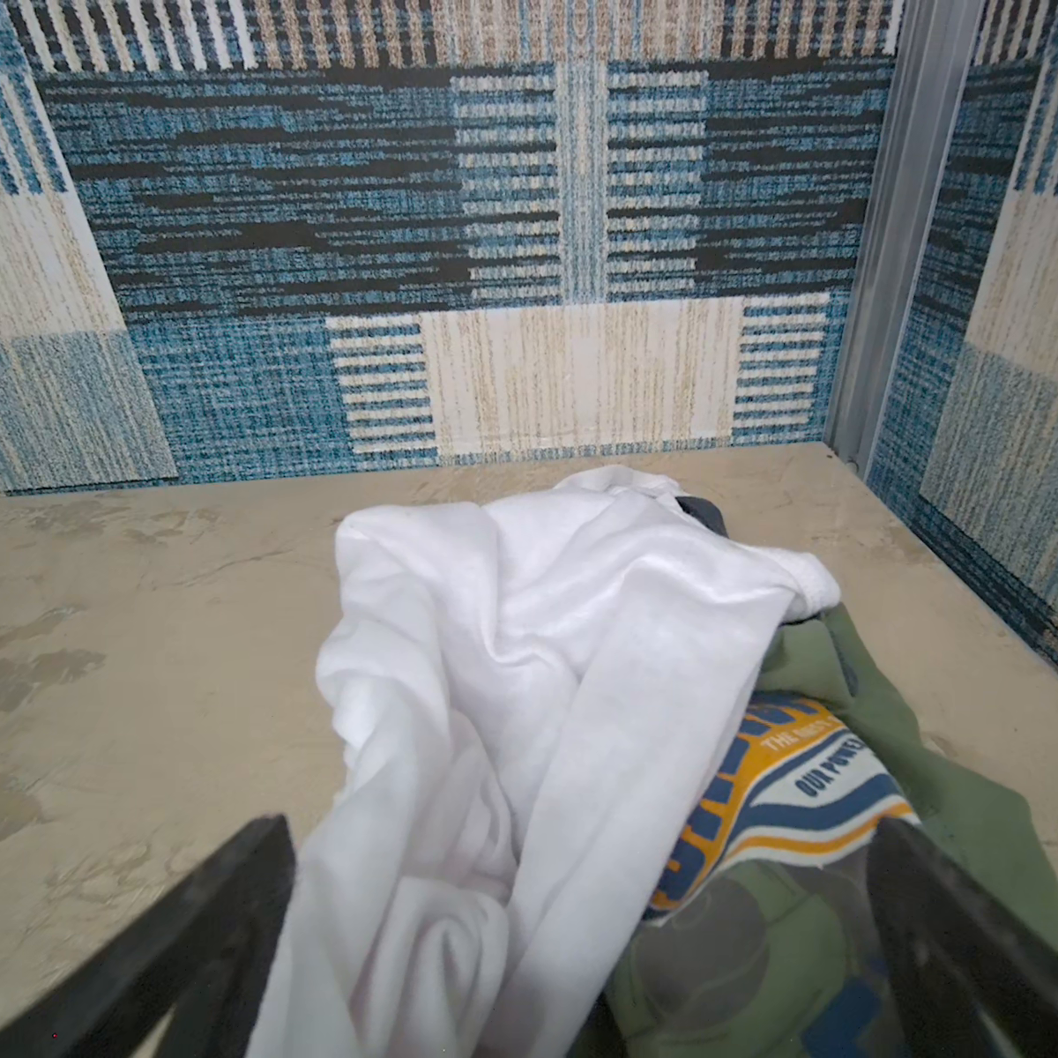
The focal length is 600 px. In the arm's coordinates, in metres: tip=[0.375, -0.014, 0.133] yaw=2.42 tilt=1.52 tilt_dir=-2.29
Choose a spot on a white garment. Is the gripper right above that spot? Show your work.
White garment: pixel (547, 641)
Spot straight below the gripper: (581, 1040)
Error right in the picture ≈ -0.010 m
Error up in the picture ≈ 0.111 m
Picture right, in the arm's axes = (cos(yaw), sin(yaw)) = (cos(2.42), sin(2.42)) = (-0.751, 0.661)
Picture up, in the arm's axes = (-sin(yaw), cos(yaw)) = (-0.661, -0.751)
Move = error right × picture right + error up × picture up = -0.010 × (-0.751, 0.661) + 0.111 × (-0.661, -0.751) = (-0.066, -0.090) m
Goal = tip + move = (0.375, -0.014) + (-0.066, -0.090) = (0.309, -0.104) m
Distance to move = √((-0.066)² + (-0.090)²) = 0.112 m
Lined up (within 0.02 m)? 0.112 ≥ 0.02, so no
